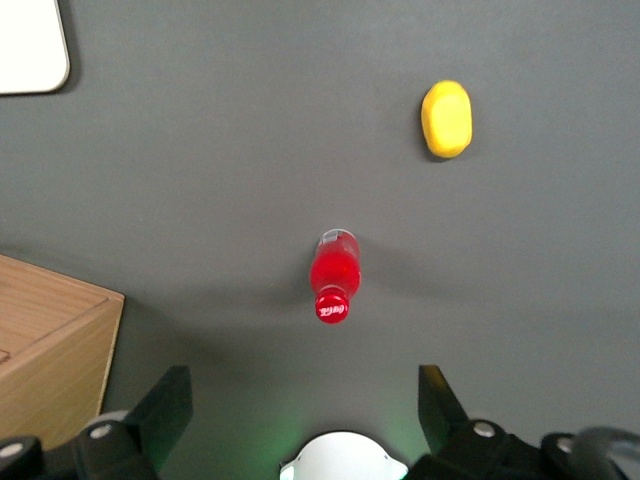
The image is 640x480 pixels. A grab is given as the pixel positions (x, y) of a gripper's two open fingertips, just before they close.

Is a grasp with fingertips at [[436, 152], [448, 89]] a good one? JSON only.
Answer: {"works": false, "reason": "too_narrow"}

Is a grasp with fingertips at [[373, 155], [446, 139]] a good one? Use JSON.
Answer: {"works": false, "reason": "finger_hits_object"}

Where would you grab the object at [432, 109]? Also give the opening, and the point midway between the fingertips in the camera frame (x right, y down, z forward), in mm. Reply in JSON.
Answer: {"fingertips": [[412, 126], [472, 116]], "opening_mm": 70, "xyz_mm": [137, -139, 447]}

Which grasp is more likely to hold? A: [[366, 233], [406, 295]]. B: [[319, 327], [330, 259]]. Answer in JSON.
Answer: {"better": "B", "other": "misses"}

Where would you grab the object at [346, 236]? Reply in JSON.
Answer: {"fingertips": [[302, 282], [364, 294]]}

